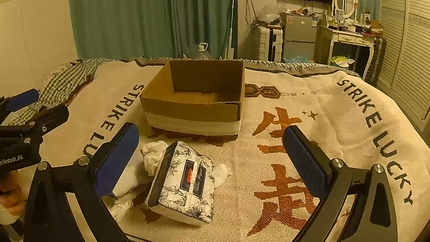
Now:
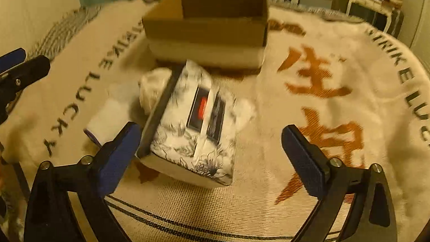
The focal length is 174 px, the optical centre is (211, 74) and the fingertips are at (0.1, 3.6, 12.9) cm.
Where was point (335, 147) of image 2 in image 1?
[298, 193]
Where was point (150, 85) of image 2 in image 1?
[152, 156]
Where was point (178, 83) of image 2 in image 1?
[173, 159]
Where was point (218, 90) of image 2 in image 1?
[200, 161]
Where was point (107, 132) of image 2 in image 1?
[120, 188]
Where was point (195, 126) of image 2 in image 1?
[185, 188]
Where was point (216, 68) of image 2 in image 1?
[202, 135]
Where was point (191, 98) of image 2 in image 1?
[182, 169]
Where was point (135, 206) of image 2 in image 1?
[144, 239]
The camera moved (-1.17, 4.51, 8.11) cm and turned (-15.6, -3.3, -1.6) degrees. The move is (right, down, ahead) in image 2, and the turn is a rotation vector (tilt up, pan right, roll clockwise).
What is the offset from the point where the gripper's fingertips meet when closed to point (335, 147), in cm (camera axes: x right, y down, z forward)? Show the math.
Match in image 1: (298, 193)
Lens distortion: too large to triangulate
Depth by eye ≈ 18.3 cm
Right of the camera ≈ 17.6 cm
Down from the camera ≈ 10.3 cm
Offset = (right, down, depth) − fingertips = (17.6, 10.3, 18.3) − (0.1, 3.6, 12.9) = (17.5, 6.7, 5.4) cm
Between the fingers? no
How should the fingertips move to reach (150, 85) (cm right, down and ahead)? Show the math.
Match in image 1: (152, 156)
Lens distortion: too large to triangulate
Depth by eye ≈ 20.1 cm
Right of the camera ≈ -7.4 cm
Down from the camera ≈ 1.3 cm
Offset = (right, down, depth) − fingertips = (-7.4, 1.3, 20.1) − (0.1, 3.6, 12.9) = (-7.5, -2.3, 7.2) cm
Between the fingers? no
